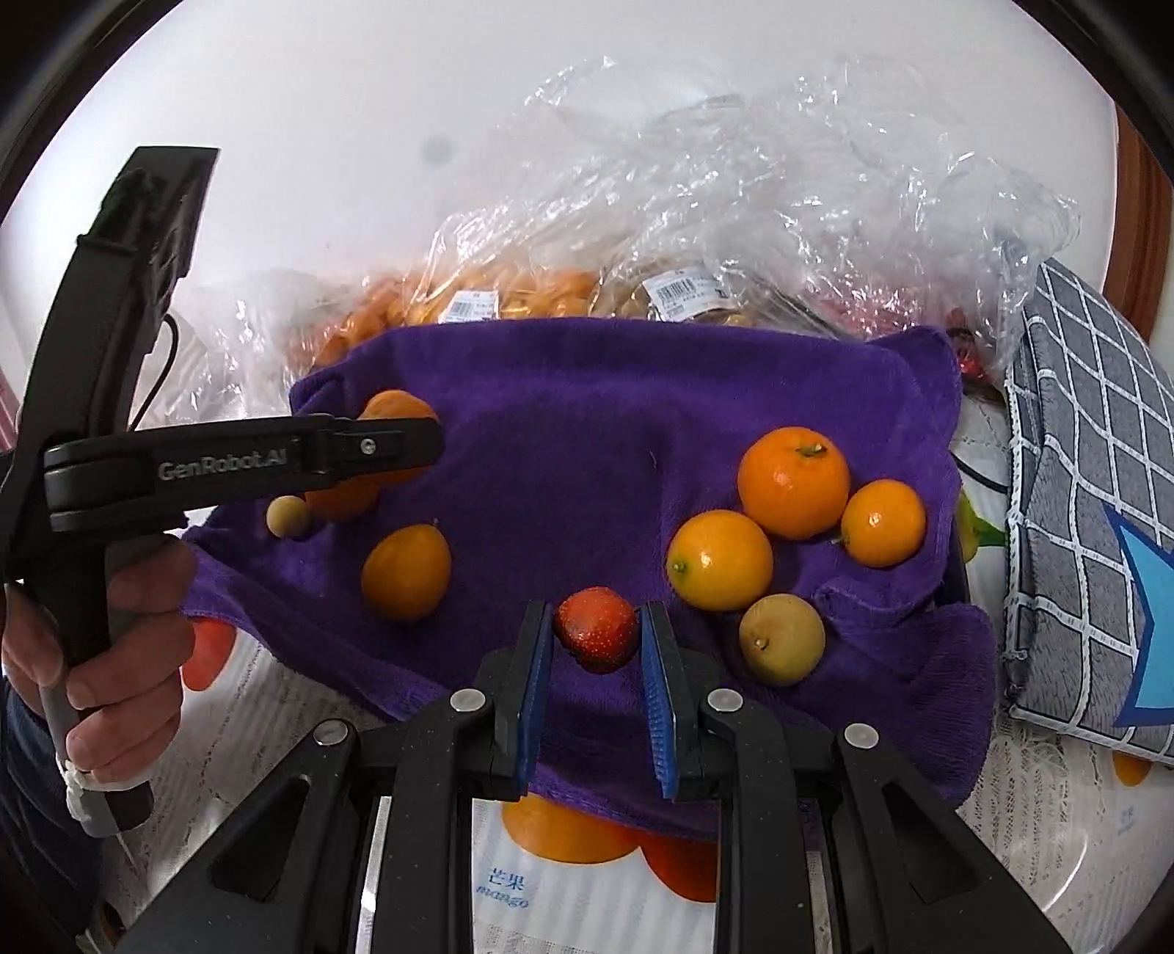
Looking at the small red fruit, how wide is it?
A. 1.1cm
B. 2.3cm
-> B
